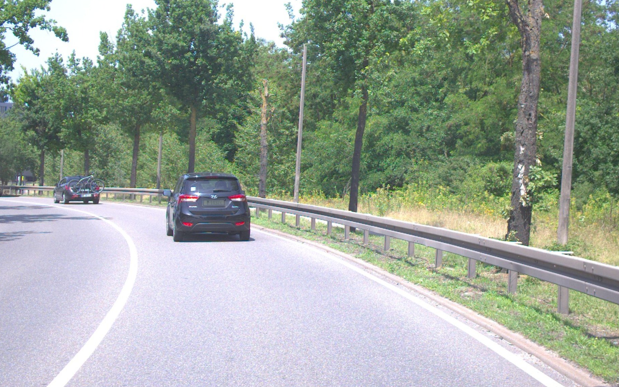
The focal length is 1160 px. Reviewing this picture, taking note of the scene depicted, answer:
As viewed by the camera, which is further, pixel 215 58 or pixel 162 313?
pixel 215 58

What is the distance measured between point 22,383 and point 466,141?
48217 millimetres

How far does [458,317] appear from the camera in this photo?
12.8 m

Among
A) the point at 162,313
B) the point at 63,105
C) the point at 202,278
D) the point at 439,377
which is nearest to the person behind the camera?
the point at 439,377

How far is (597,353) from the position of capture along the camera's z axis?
9.59 meters

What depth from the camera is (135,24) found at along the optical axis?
61.0 m

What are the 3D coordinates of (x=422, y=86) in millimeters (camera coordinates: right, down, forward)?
(5649, -5322, 57986)

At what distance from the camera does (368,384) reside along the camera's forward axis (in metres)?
8.71

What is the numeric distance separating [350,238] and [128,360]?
1701cm

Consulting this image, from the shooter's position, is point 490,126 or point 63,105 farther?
point 63,105

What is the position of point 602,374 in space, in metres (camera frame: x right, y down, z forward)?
(2.17, 1.33, 8.57)

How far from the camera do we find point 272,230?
31.5 metres

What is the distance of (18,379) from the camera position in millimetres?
9068

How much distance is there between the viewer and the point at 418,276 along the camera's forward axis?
1678 centimetres

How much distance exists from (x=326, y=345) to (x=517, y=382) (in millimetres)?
2304

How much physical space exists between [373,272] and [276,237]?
382 inches

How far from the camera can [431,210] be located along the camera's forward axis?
3730 centimetres

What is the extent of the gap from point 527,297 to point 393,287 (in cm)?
268

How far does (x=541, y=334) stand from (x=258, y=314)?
375 cm

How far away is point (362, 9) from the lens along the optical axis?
26.8m

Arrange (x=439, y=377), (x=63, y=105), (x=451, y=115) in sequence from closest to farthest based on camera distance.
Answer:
1. (x=439, y=377)
2. (x=451, y=115)
3. (x=63, y=105)

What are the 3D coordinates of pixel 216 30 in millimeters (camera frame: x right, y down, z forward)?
(-3952, -6907, 49361)

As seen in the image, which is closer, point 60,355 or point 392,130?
point 60,355
